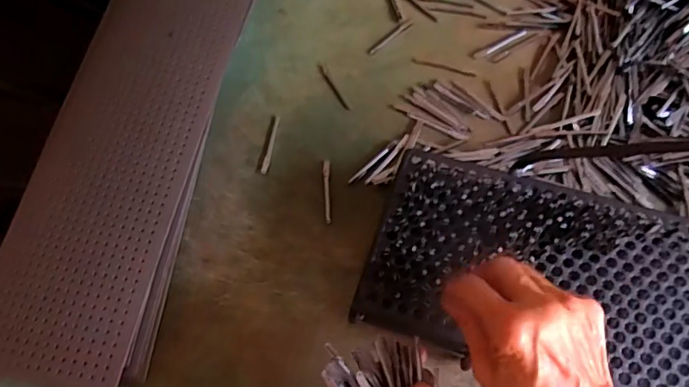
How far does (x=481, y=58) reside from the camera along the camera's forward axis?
56.1 centimetres

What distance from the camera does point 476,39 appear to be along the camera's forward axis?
0.573 meters

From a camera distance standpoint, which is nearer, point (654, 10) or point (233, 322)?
point (233, 322)

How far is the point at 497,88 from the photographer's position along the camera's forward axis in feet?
1.784

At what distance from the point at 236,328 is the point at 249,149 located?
18.0 centimetres

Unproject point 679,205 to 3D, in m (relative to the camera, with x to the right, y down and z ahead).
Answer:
(0.300, 0.010, 0.467)

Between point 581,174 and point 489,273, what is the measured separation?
0.237m

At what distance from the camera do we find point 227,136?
0.540 m

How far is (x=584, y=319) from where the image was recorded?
0.930 feet

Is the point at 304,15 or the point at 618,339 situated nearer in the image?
the point at 618,339

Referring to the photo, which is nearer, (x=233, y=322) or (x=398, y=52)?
(x=233, y=322)

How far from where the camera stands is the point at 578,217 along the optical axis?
1.274 feet

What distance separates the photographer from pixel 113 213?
47.0 cm

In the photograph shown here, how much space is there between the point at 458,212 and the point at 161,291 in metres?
0.261

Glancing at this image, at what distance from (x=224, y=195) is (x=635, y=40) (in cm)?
43.6

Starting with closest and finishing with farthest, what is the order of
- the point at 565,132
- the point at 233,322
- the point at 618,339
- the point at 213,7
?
1. the point at 618,339
2. the point at 233,322
3. the point at 565,132
4. the point at 213,7

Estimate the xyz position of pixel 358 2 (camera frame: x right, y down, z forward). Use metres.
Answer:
(0.016, -0.220, 0.612)

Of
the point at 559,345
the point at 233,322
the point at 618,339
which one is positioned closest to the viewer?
the point at 559,345

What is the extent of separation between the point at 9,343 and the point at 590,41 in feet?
1.999

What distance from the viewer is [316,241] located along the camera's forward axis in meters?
0.485

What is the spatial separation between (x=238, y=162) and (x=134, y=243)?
0.413 feet

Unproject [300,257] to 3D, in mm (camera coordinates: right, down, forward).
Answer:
(-39, 58, 477)

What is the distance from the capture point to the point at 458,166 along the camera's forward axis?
431 millimetres
